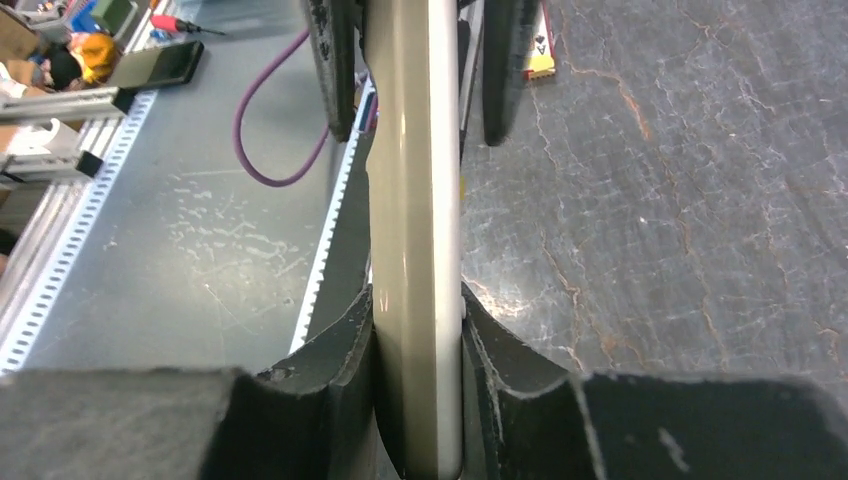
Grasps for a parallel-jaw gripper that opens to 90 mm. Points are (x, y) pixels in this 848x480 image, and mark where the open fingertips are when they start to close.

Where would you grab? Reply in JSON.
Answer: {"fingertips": [[236, 160], [258, 145]]}

